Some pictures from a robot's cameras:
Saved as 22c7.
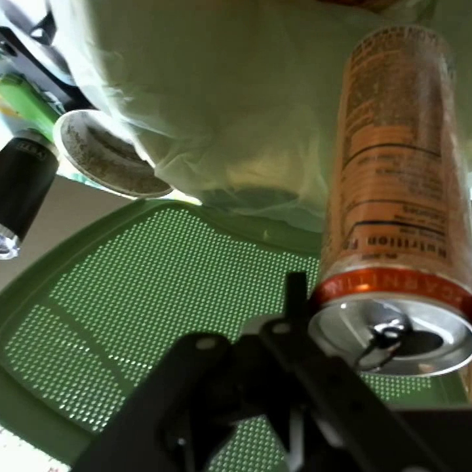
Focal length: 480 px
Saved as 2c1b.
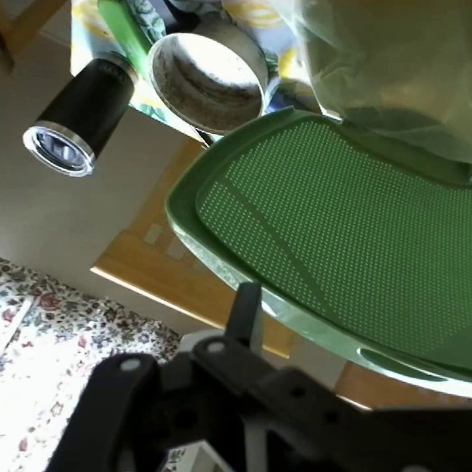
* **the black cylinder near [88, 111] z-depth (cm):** 64.1
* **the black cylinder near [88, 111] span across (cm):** 8.6
